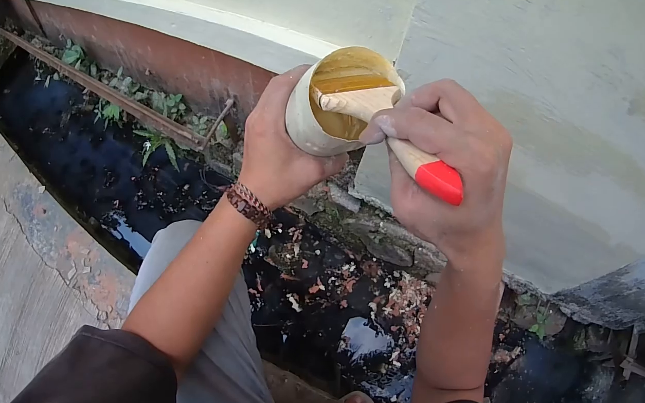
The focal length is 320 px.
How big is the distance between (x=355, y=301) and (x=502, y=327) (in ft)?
1.836

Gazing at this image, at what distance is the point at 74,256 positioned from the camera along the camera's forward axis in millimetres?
623

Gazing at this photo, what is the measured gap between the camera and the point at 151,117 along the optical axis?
72.9 cm

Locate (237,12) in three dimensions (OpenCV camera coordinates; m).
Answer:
(-0.150, -0.343, 0.486)

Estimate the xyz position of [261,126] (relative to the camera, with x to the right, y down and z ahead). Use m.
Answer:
(-0.052, -0.064, 0.263)

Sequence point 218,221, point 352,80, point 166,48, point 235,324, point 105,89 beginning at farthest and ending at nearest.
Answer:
point 105,89
point 166,48
point 235,324
point 218,221
point 352,80

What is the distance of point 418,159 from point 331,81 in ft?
0.377

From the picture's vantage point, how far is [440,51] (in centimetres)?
35.4

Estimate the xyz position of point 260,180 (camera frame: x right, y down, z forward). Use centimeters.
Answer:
(-5.5, -1.8, 27.6)

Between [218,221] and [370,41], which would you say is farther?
[370,41]

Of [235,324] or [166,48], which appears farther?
[166,48]

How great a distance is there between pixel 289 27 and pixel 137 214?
0.860 meters

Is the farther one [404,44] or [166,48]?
[166,48]

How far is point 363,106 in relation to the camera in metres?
0.211

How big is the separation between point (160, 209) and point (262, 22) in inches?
30.66

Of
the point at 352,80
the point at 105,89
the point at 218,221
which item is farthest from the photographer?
the point at 105,89

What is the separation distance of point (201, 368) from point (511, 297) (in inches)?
38.06

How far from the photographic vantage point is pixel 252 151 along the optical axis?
274 mm

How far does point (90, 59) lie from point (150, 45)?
593 millimetres

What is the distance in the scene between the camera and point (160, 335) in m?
0.251

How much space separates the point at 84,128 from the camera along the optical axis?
3.607 feet

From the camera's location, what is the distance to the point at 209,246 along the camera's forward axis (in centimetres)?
27.4

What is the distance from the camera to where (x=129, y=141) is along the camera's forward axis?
43.33 inches
